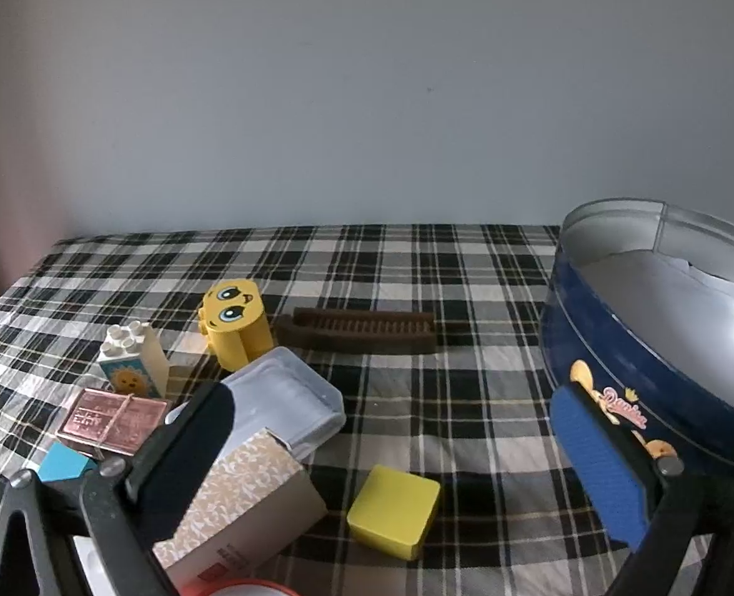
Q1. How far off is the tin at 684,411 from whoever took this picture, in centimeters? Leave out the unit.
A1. 10.8

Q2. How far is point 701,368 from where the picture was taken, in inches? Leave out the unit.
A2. 7.0

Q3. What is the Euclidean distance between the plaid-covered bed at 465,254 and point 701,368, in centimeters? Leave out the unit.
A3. 22.0

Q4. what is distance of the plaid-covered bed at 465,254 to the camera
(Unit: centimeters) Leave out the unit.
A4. 32.9

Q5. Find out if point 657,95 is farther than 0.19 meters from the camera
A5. yep

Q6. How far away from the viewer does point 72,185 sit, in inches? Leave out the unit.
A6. 15.2

